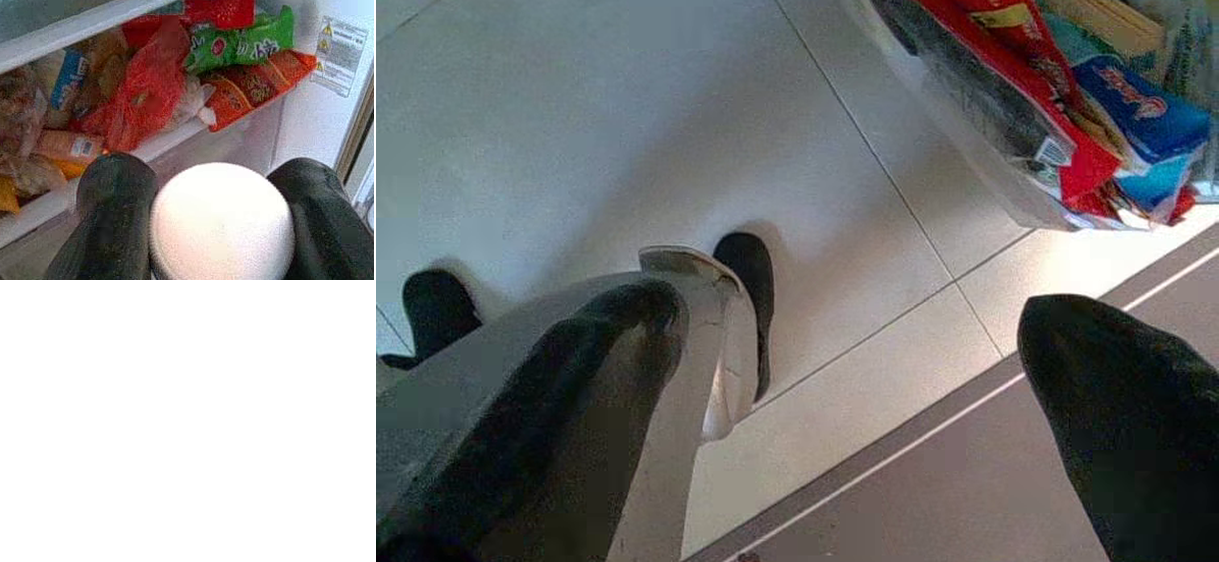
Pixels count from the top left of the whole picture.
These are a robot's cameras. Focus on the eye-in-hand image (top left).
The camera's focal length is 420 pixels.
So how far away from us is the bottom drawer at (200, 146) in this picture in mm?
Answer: Roughly 665 mm.
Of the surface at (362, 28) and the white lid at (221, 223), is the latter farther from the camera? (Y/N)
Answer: N
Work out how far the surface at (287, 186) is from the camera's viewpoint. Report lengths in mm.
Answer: The depth is 89 mm.
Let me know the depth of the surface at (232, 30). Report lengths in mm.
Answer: 604 mm from the camera.
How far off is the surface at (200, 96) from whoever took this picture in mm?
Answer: 596 mm from the camera.
